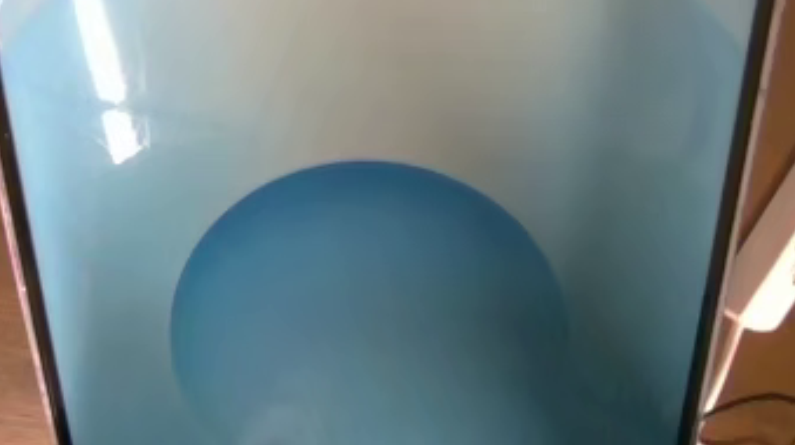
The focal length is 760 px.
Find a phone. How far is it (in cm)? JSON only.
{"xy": [369, 76], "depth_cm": 7.0}
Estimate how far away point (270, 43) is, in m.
0.069
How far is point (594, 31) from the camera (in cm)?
6.8
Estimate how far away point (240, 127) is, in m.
0.072
